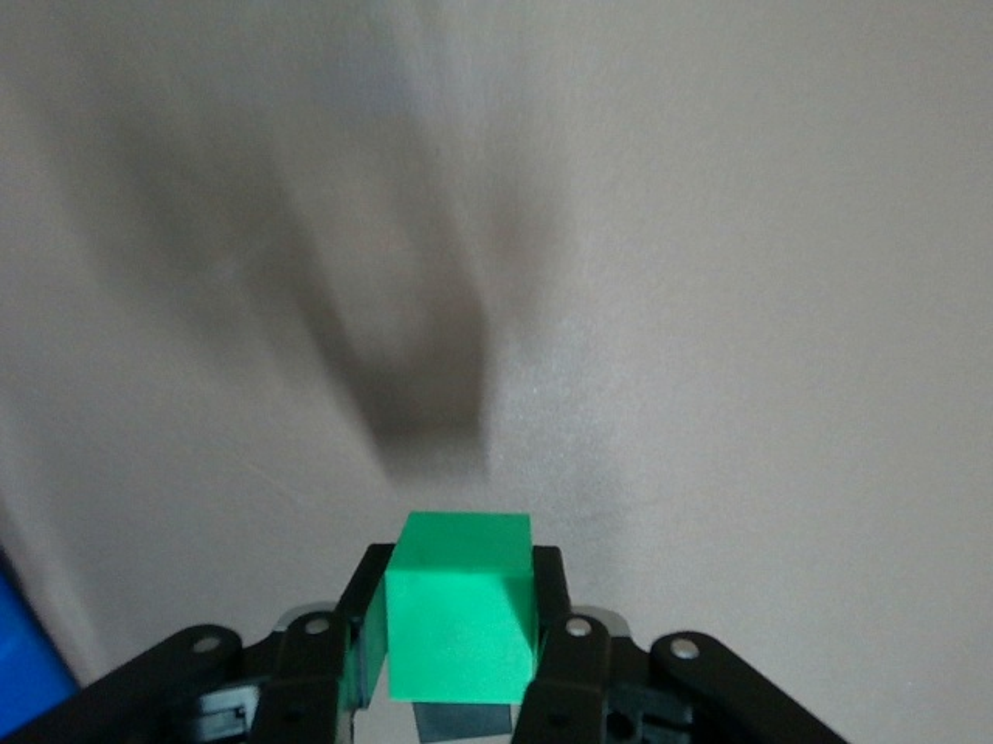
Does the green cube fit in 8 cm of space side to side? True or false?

true

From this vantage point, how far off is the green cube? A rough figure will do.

13 cm

